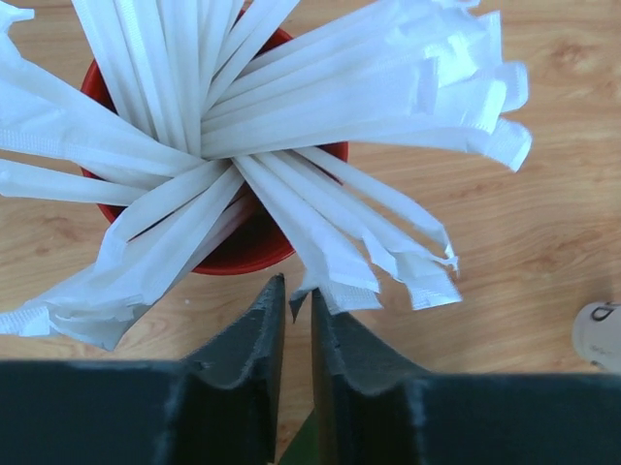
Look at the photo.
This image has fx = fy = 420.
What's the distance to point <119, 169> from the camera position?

13.5 cm

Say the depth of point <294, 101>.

14.9 cm

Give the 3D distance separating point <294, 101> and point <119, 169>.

6.4 cm

